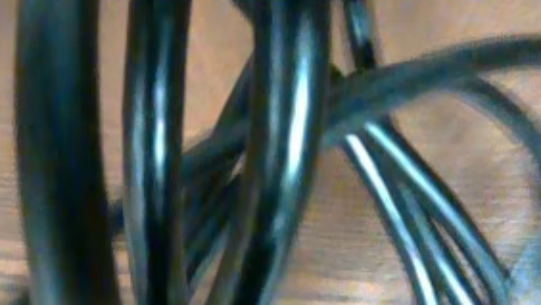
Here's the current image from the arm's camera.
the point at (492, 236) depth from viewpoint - 20.7 cm
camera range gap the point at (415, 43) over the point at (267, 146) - 14.1 cm
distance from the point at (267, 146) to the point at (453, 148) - 15.3 cm
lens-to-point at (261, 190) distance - 6.5 cm
